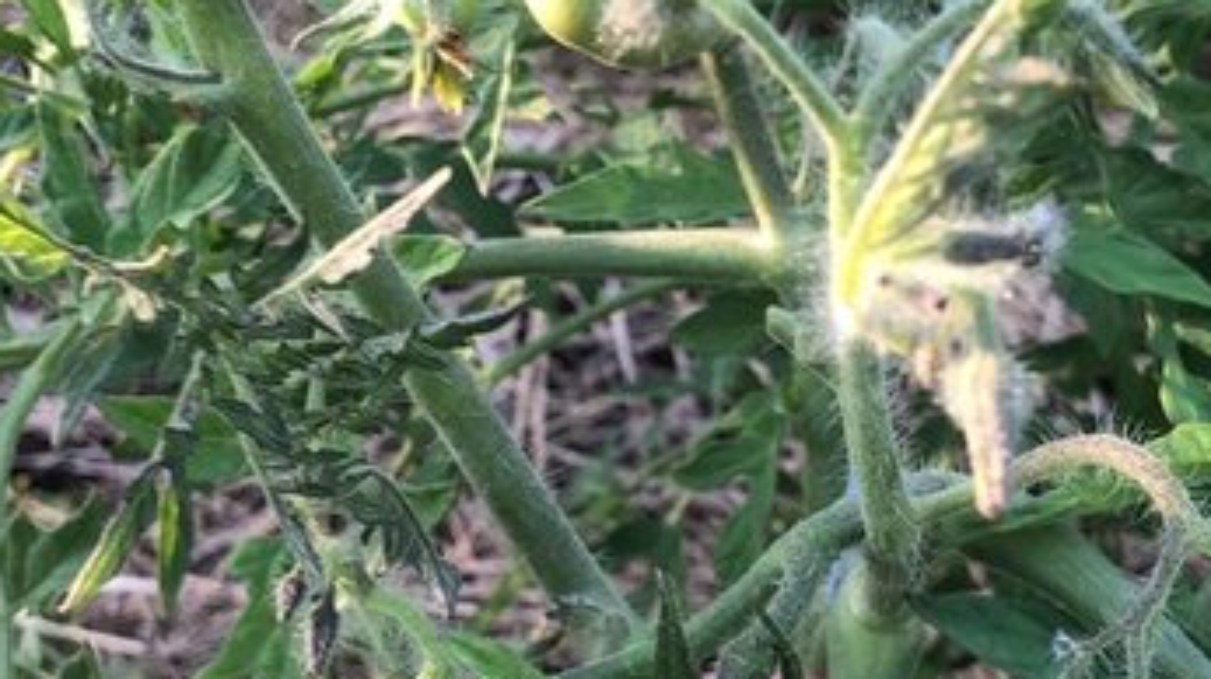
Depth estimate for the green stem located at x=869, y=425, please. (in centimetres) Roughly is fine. 41 centimetres
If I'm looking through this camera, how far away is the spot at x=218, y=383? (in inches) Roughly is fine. 18 inches
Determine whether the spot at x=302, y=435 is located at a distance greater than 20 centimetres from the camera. yes
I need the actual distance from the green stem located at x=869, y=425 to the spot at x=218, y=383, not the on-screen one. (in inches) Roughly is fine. 4 inches
